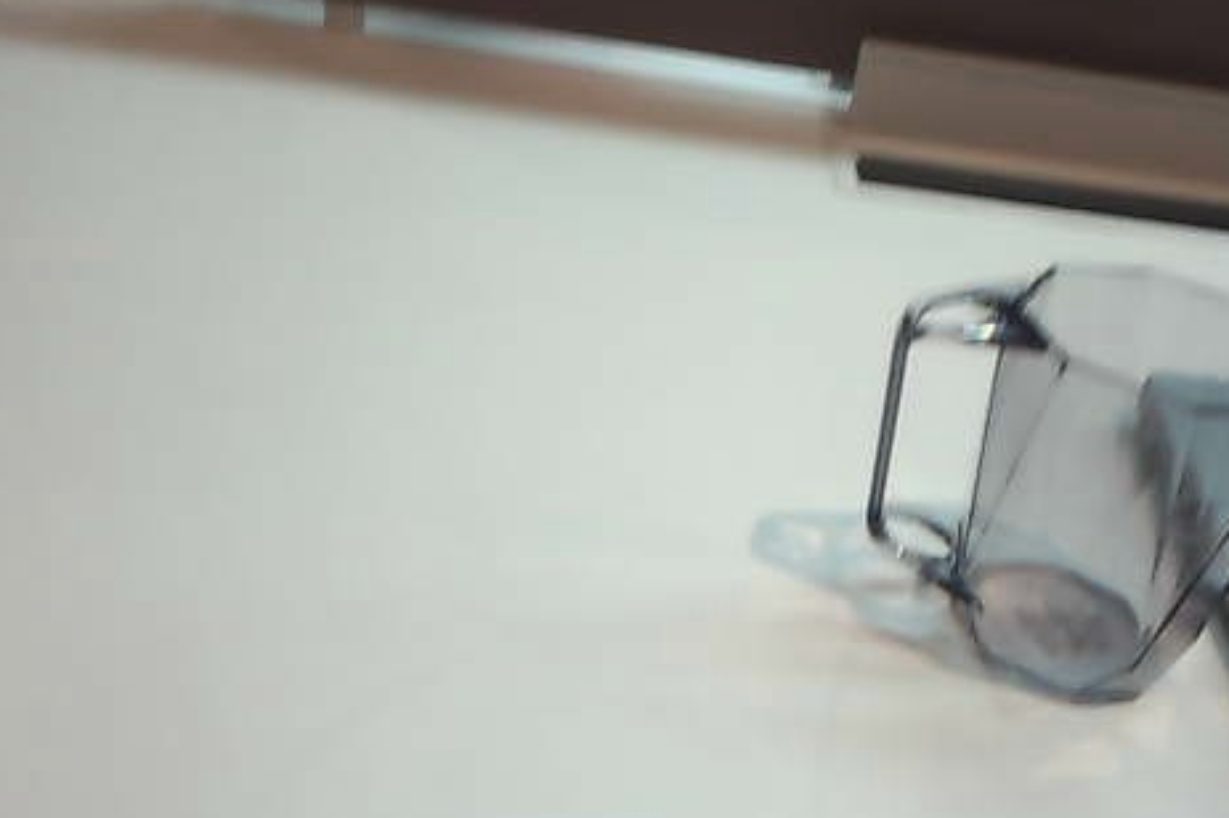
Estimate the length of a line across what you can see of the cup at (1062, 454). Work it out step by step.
Actual size: about 11.5 cm
Edges: (972, 636), (1154, 273)
Size in the image = sqrt((1154 - 972)^2 + (636 - 273)^2) = 406 px
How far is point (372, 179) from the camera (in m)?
0.576
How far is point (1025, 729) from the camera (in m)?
0.327
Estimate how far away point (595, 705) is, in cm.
31.2
